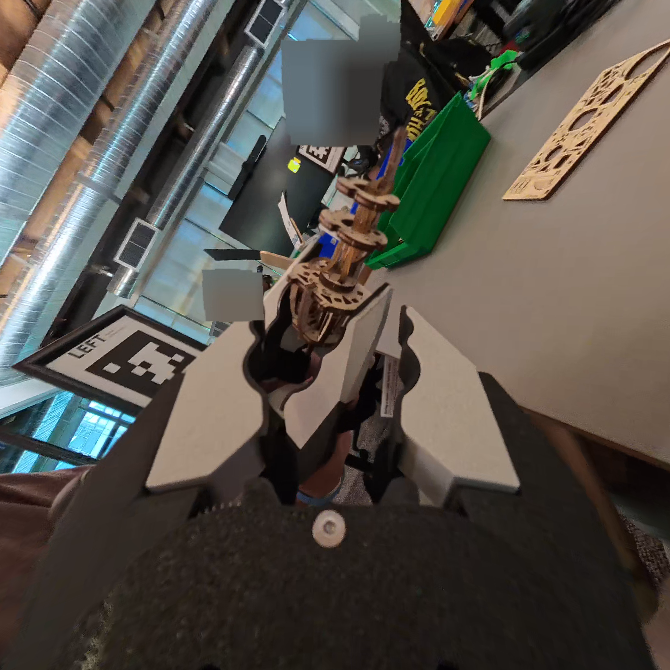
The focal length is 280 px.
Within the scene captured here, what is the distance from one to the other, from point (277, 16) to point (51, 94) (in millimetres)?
3795

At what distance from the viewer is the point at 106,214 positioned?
2951mm

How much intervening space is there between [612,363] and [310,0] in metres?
7.215

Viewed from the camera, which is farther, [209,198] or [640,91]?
[209,198]

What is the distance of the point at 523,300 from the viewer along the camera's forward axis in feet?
0.927

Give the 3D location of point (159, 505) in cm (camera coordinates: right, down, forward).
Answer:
(-3.5, 3.4, 5.7)

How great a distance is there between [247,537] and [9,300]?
4.069m

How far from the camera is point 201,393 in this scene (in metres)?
0.083

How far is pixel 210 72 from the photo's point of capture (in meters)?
4.259

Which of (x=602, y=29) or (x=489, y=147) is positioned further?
(x=489, y=147)

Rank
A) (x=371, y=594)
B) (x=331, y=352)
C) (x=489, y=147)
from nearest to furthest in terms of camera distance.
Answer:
1. (x=371, y=594)
2. (x=331, y=352)
3. (x=489, y=147)

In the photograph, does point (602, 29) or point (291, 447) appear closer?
point (291, 447)

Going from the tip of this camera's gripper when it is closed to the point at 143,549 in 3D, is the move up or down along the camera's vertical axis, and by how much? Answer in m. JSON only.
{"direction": "down", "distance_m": 0.053}

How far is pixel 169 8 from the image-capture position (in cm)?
309.9

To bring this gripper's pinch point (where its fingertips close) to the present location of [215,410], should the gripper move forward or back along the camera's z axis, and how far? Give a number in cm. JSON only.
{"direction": "back", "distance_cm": 7.5}

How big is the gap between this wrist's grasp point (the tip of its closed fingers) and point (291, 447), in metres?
0.083

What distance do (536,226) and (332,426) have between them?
33.1 centimetres

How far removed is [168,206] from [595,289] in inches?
200.58

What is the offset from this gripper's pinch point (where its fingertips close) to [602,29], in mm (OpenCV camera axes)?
(376, -413, 242)

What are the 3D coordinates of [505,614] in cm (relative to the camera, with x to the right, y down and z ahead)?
(2.4, 4.0, 4.0)

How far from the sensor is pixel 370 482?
691 mm

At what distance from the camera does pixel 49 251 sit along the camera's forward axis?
267.5 cm

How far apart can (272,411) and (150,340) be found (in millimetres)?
564

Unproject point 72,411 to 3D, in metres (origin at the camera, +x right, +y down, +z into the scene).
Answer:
(-3.808, 1.114, 4.071)

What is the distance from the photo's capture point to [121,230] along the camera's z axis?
4.083m

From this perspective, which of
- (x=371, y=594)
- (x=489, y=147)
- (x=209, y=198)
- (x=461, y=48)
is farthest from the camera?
(x=209, y=198)

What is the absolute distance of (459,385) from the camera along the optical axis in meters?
0.085
